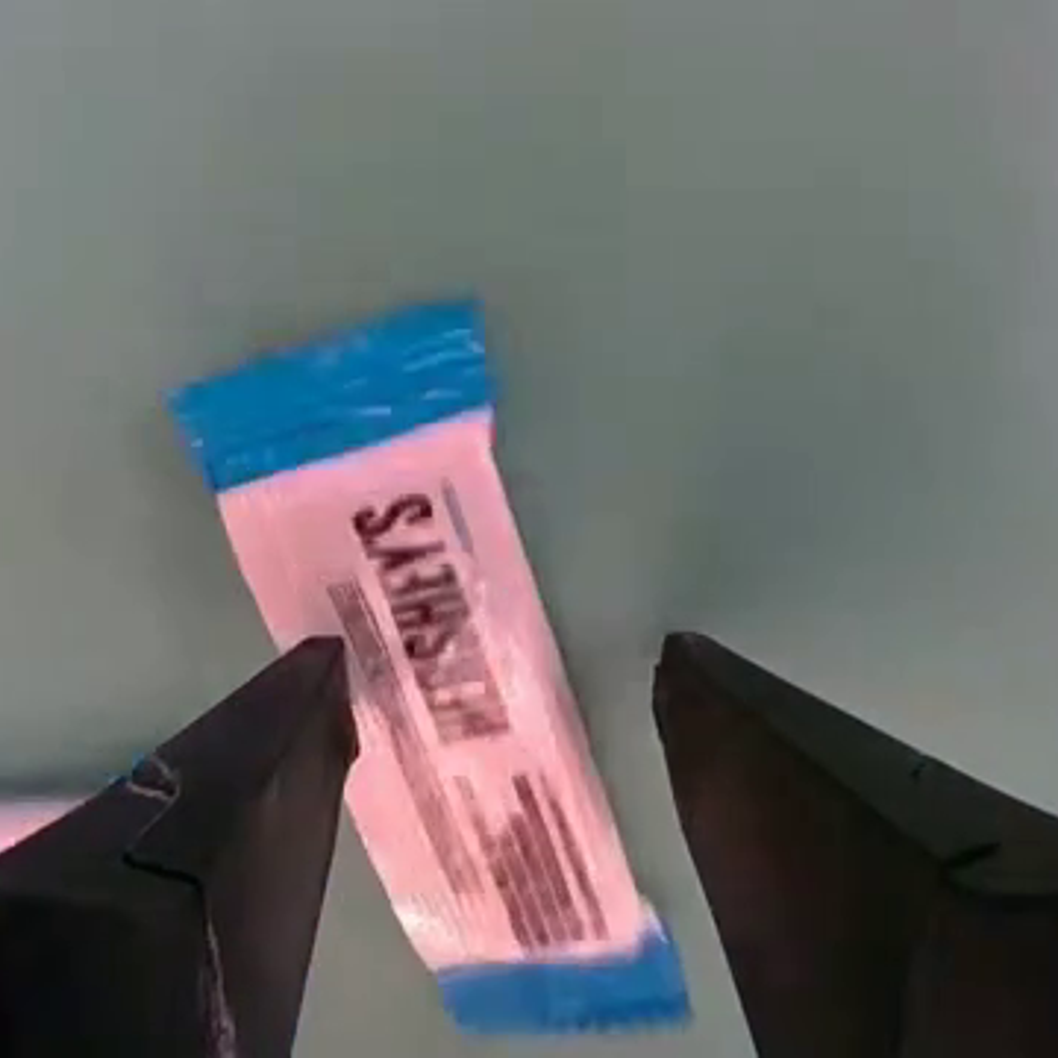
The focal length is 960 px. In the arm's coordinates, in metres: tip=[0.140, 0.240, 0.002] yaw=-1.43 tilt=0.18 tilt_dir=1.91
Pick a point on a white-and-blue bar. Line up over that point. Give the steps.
White-and-blue bar: pixel (424, 706)
Spot straight below the gripper: (536, 648)
Error right in the image ≈ -0.013 m
Error up in the image ≈ -0.009 m
Image right, in the arm's axes = (cos(yaw), sin(yaw)) = (cos(-1.43), sin(-1.43)) = (0.140, -0.990)
Image up, in the arm's axes = (-sin(yaw), cos(yaw)) = (0.990, 0.140)
Move = error right * image right + error up * image up = -0.013 * (0.140, -0.990) + (-0.009) * (0.990, 0.140) = (-0.011, 0.012) m
Goal = tip + move = (0.140, 0.240) + (-0.011, 0.012) = (0.129, 0.252) m
Distance to move = sqrt((-0.011)^2 + 0.012^2) = 0.016 m
Lined up before the move (within 0.02 m)? 0.016 < 0.02, so yes
